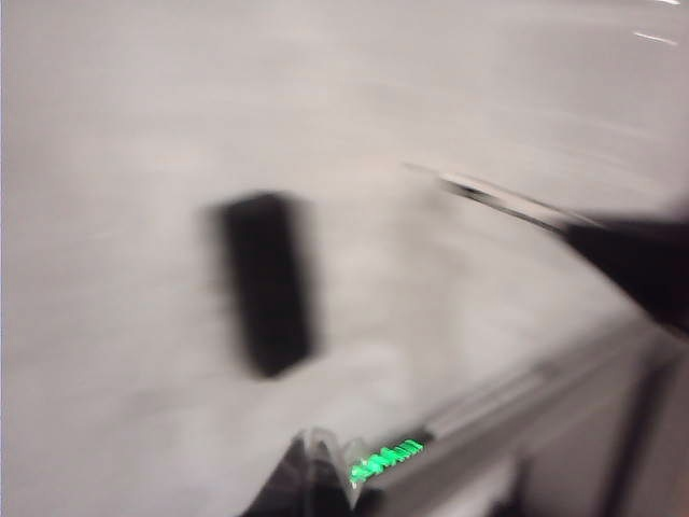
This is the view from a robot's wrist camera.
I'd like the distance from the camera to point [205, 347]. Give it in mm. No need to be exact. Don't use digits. three hundred twenty-seven millimetres
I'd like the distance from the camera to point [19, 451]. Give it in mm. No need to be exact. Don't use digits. two hundred seventy-two millimetres
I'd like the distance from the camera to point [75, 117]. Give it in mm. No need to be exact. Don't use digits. two hundred thirty-two millimetres
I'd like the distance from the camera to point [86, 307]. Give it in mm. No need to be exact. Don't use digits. two hundred sixty-seven millimetres
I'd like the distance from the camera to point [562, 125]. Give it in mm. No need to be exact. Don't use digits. five hundred nineteen millimetres
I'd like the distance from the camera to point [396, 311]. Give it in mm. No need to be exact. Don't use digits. four hundred fifty millimetres
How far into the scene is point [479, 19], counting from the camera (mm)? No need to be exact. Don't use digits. three hundred eighty-three millimetres
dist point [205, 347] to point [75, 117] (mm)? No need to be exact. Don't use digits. one hundred sixty millimetres
